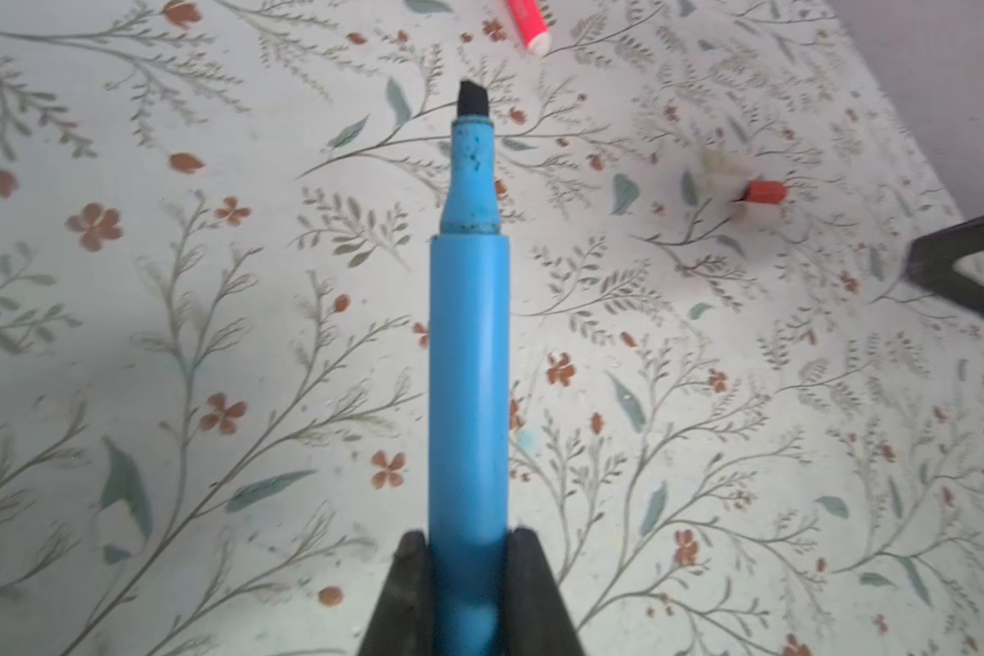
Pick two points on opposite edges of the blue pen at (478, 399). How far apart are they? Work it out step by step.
True size ≈ 1.4 cm
Edge pixels: (429, 399), (508, 400)
Size in the image = √((508 - 429)² + (400 - 399)²) = 79 px
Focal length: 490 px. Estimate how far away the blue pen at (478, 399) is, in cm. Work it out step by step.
Distance from the camera = focal length · true size / size in the image = 490 · 1.4 / 79 = 8.7 cm
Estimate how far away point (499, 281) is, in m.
0.09
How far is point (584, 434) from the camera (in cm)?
22.9
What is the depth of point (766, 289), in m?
0.33
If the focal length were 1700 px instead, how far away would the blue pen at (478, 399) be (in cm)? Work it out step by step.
Distance from the camera = focal length · true size / size in the image = 1700 · 1.4 / 79 = 30.1 cm
